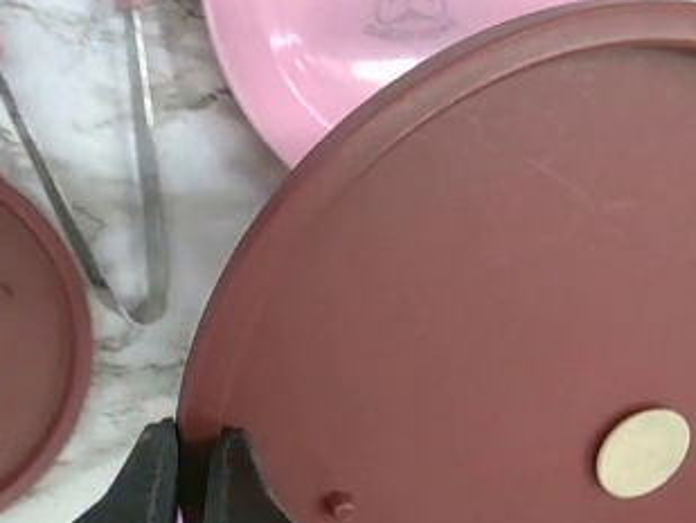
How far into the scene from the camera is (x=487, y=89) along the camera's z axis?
0.14 metres

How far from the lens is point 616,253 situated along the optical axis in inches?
6.48

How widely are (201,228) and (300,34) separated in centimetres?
8.6

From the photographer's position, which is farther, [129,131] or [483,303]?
[129,131]

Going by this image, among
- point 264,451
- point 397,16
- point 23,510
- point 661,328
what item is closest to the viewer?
point 264,451

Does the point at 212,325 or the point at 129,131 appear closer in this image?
the point at 212,325

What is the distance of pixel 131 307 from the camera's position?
13.56 inches

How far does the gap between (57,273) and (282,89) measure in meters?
0.12

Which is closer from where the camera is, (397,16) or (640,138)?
(640,138)

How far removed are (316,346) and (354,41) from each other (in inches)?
9.70

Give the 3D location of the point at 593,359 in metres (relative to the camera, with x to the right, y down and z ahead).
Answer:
(0.046, 0.019, 0.172)

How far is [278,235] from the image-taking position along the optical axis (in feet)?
0.43

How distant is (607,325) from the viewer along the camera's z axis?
0.558 feet

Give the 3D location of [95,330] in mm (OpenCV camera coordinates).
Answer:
(-99, 27, 338)

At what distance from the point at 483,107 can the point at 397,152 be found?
1.5cm

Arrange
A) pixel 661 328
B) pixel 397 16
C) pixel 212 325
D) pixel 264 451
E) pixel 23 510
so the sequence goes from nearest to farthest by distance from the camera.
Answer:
pixel 212 325 < pixel 264 451 < pixel 661 328 < pixel 23 510 < pixel 397 16

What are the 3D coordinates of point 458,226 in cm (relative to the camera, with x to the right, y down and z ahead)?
(1.8, -0.6, 15.1)

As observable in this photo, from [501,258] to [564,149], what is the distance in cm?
2.0

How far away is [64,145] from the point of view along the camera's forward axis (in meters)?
0.33

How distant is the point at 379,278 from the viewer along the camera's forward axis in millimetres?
149

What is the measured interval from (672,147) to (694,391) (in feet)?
0.17

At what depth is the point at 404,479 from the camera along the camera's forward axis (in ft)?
0.55

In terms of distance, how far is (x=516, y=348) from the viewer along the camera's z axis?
0.17 m
